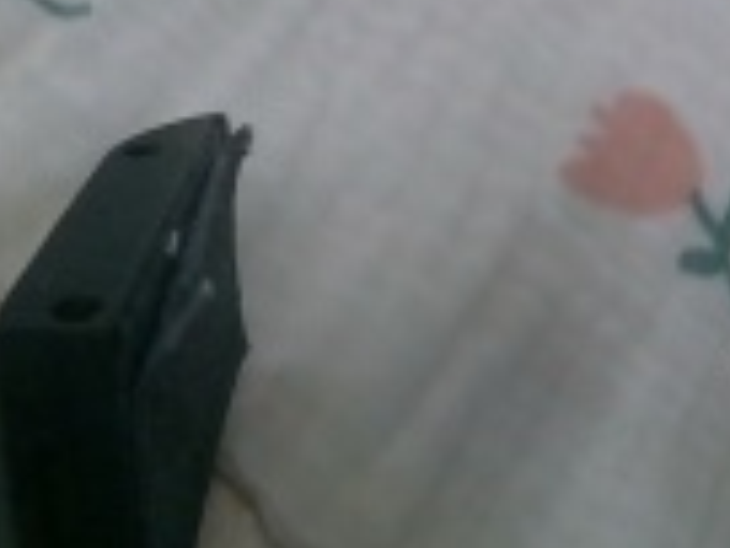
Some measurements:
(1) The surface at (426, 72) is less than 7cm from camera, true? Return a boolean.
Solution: False
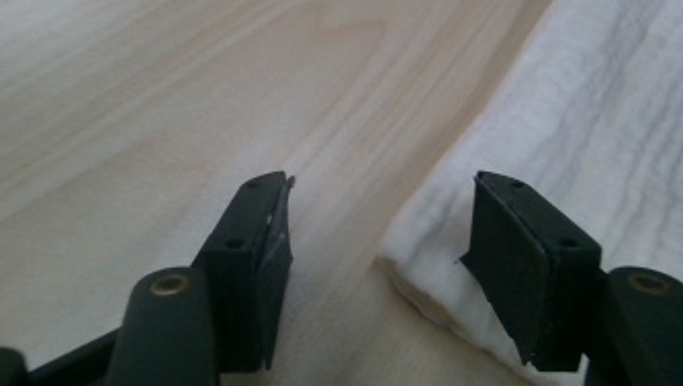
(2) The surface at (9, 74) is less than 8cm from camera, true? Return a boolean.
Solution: False
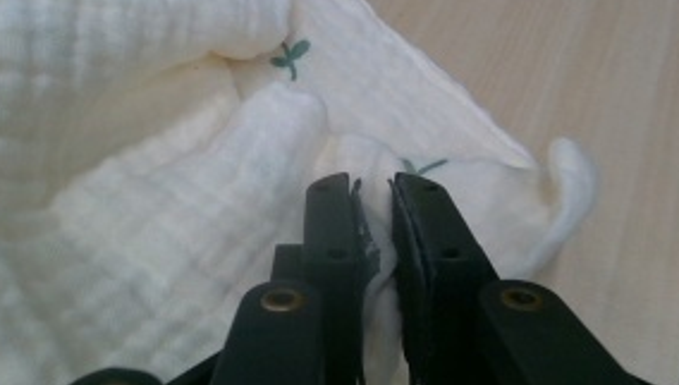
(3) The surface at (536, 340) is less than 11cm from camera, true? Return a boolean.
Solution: True
